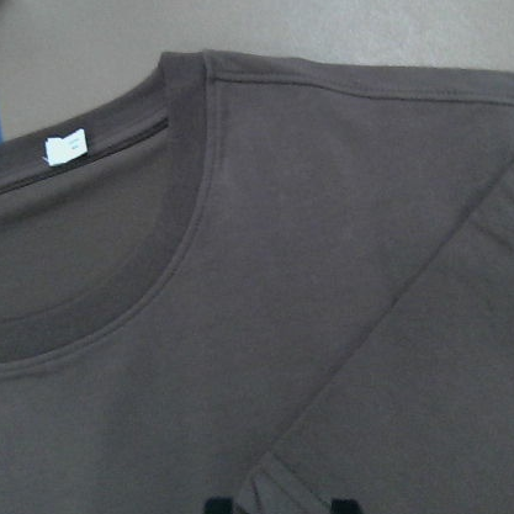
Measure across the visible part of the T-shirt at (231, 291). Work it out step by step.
Real size ≈ 18.2 cm
Opposite edges: (231, 52), (231, 497)
Size in the image = 497 - 52 = 445 px
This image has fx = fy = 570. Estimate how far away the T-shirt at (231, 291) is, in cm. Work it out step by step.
Distance = focal length × real size / size in the image = 570 × 18.2 / 445 = 23.3 cm
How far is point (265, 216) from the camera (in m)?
0.234
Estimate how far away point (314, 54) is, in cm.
24.7
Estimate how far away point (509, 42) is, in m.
0.232
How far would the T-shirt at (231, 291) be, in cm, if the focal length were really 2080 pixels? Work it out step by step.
Distance = focal length × real size / size in the image = 2080 × 18.2 / 445 = 85.1 cm
